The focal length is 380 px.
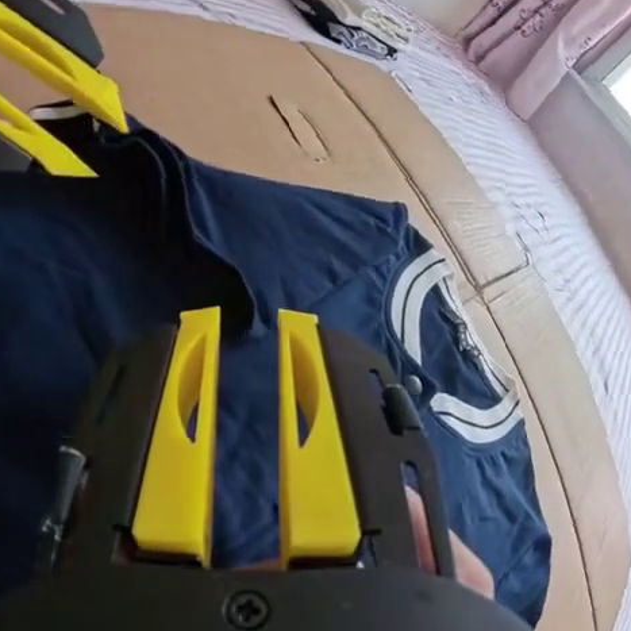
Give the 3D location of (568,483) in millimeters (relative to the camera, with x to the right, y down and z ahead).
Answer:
(577, 362, 709)

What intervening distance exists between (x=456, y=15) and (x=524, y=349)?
2.896 m

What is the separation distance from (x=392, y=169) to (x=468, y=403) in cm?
49.9

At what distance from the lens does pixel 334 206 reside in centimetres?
53.6

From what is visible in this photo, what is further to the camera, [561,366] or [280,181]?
[561,366]

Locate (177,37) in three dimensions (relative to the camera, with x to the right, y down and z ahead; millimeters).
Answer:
(-249, -552, 593)

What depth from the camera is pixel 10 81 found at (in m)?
0.340

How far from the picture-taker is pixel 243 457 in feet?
1.031

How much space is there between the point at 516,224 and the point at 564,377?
2.060 feet

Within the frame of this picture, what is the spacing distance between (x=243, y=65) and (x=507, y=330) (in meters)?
0.769

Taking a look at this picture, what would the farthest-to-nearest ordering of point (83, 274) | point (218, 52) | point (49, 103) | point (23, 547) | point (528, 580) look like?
point (218, 52) > point (528, 580) > point (49, 103) > point (83, 274) > point (23, 547)

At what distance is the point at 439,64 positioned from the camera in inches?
71.98

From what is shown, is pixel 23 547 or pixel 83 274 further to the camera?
pixel 83 274

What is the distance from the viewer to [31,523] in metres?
0.197

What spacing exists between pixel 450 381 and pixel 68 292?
1.661ft

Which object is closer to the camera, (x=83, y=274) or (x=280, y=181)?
(x=83, y=274)

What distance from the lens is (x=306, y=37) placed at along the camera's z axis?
0.973 meters

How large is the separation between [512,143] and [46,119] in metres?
2.305

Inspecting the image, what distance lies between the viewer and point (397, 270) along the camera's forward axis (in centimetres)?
59.1

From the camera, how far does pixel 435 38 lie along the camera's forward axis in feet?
7.250

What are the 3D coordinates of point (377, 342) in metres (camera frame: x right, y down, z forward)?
(0.078, 0.033, 0.473)

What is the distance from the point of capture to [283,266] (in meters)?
0.445

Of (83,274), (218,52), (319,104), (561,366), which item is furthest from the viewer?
(561,366)
